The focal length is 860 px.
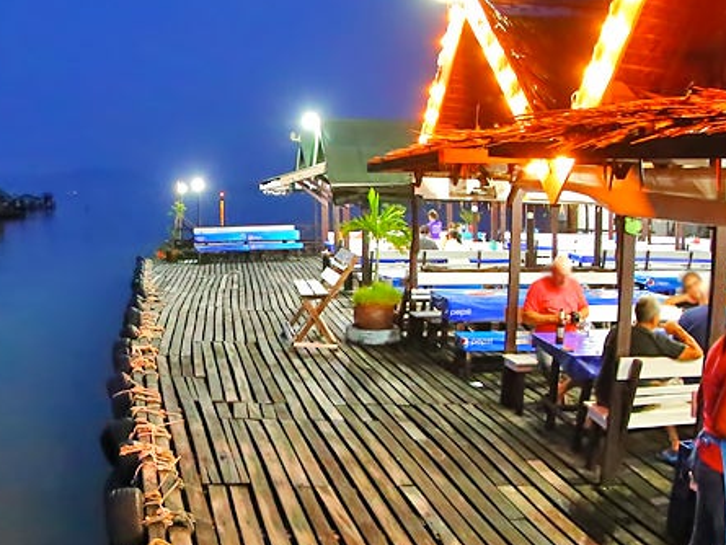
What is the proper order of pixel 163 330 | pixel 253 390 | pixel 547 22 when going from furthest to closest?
pixel 163 330 → pixel 253 390 → pixel 547 22

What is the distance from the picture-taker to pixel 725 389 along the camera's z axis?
15.1 ft

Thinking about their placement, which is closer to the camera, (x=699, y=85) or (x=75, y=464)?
(x=699, y=85)

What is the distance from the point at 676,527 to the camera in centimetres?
639

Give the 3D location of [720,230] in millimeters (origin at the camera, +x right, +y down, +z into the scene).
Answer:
(2799, -299, 7350)

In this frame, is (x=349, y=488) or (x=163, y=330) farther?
(x=163, y=330)

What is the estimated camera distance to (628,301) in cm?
809

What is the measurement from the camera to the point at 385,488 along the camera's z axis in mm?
7578

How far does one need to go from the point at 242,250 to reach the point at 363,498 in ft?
84.8

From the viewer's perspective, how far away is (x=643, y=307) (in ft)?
28.2

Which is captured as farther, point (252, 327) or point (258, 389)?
point (252, 327)

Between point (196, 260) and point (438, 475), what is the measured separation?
80.5ft

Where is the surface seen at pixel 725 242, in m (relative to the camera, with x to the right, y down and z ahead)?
(2.88, -0.21, 7.45)

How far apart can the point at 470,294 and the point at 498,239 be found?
13320 millimetres

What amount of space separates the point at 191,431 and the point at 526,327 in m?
5.42

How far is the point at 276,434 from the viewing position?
9.17 metres

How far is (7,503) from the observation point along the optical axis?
1459 centimetres

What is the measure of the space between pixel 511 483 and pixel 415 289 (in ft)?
26.2

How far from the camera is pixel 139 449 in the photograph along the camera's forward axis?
777 centimetres

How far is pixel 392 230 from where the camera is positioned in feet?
59.4

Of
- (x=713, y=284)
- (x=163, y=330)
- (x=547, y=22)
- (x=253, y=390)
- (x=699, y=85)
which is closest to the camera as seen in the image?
(x=699, y=85)

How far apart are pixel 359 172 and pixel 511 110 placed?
6723 mm

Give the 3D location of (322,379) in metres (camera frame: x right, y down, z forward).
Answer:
(-0.63, 1.52, 11.89)
